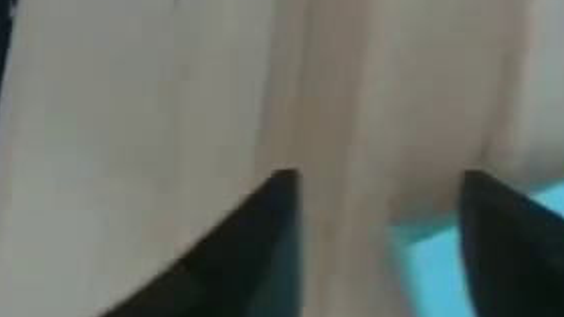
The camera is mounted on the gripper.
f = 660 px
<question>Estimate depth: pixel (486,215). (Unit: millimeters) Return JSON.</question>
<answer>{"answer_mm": 91}</answer>
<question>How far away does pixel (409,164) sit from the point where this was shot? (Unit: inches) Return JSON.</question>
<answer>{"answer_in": 7.1}</answer>
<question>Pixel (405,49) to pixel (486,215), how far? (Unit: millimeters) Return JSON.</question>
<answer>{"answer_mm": 95}</answer>
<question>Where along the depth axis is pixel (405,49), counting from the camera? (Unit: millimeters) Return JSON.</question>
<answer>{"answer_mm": 177}</answer>
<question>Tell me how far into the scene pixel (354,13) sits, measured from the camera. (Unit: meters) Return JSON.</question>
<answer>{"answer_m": 0.177}</answer>
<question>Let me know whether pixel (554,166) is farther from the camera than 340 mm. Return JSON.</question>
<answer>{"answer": false}</answer>
